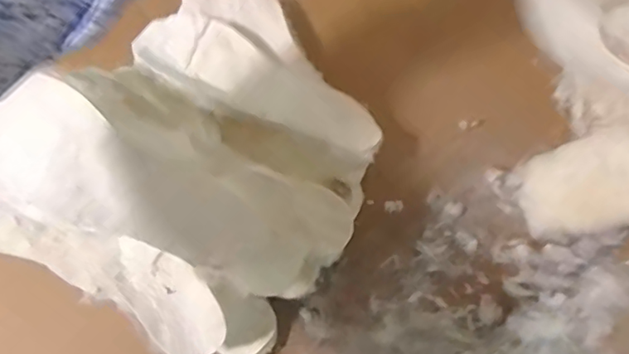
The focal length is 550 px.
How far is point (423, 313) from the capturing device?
20.50 inches

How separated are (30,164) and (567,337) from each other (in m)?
0.467

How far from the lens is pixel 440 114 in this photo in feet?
1.851

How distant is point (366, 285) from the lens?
1.757 ft

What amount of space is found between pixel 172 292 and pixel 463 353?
0.859 ft

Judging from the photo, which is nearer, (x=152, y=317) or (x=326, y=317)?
(x=152, y=317)

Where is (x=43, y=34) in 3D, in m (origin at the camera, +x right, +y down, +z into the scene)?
(-0.142, -0.075, 0.292)

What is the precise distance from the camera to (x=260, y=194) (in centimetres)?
45.5

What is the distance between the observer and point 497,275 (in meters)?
0.526

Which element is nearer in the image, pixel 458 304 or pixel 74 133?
pixel 74 133

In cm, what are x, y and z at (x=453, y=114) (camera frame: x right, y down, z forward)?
(14.6, -6.5, 56.3)

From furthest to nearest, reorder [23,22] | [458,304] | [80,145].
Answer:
[458,304], [80,145], [23,22]

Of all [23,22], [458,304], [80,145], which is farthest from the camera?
[458,304]

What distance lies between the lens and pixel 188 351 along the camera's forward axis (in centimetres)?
47.2

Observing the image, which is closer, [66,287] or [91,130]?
[91,130]

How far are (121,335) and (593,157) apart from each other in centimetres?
48.3

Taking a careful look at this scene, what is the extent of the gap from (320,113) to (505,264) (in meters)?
0.235

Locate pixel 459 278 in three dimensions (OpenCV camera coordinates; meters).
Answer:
(0.141, 0.098, 0.524)

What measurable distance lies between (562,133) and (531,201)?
0.297 ft

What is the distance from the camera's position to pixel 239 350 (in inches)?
20.09

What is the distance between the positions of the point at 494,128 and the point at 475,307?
185mm

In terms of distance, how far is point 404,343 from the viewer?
1.712 ft

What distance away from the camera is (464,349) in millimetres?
489
